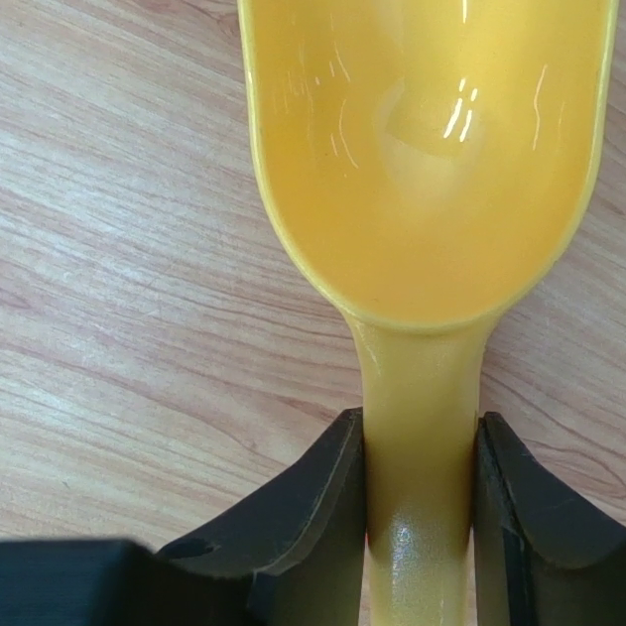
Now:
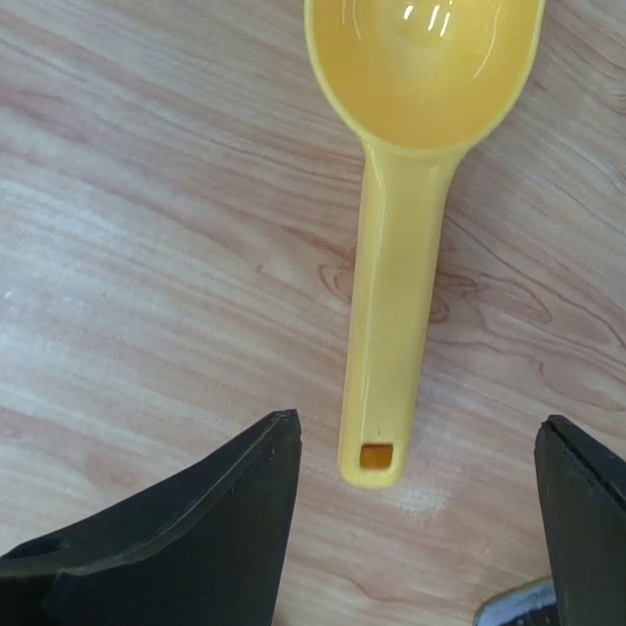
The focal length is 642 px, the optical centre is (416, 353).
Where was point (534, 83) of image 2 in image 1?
[604, 208]
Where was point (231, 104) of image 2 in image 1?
[207, 254]
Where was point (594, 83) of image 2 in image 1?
out of view
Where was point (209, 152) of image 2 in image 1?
[183, 313]
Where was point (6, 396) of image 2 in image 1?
out of view
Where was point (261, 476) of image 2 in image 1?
on the gripper
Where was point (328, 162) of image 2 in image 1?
[335, 318]
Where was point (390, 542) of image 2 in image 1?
out of view
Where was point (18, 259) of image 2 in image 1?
out of view
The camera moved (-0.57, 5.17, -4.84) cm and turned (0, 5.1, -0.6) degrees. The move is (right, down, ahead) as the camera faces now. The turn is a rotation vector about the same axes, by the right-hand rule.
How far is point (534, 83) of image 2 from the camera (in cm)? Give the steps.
Same point in image 1: (604, 208)
Lens distortion: small
Corrected for the turn = (604, 208) rotated by (0, -5.1, 0.6) degrees = (545, 213)
Parallax in y = 213 − 83 = 130 px
Pixels from centre = 213 − 353 = -140 px
Depth = (focal length × move down − pixels from centre × move ahead) ÷ parallax = (642 × 5.17 − (-140) × (-4.84)) ÷ 130 = (3319.14 − 677.6) ÷ 130 = 2641.54 ÷ 130 = 20.3 cm
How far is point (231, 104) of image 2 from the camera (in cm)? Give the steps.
Same point in image 1: (207, 254)
Lens distortion: small
Corrected for the turn = (207, 254) rotated by (0, -5.1, 0.6) degrees = (143, 248)
Parallax in y = 248 − 104 = 144 px
Pixels from centre = 248 − 353 = -105 px
Depth = (focal length × move down − pixels from centre × move ahead) ÷ parallax = (642 × 5.17 − (-105) × (-4.84)) ÷ 144 = (3319.14 − 508.2) ÷ 144 = 2810.94 ÷ 144 = 19.5 cm
